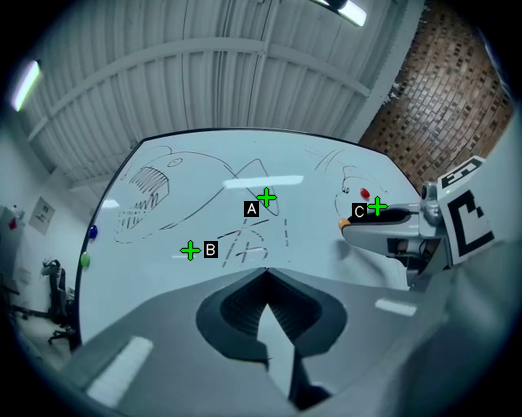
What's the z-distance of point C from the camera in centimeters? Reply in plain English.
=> About 24.8 centimetres.
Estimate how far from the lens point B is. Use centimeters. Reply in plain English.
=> Roughly 15.2 centimetres.
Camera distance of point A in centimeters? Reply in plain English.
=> I'd estimate 21.7 centimetres.
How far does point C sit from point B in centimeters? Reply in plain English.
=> ~40.7 centimetres
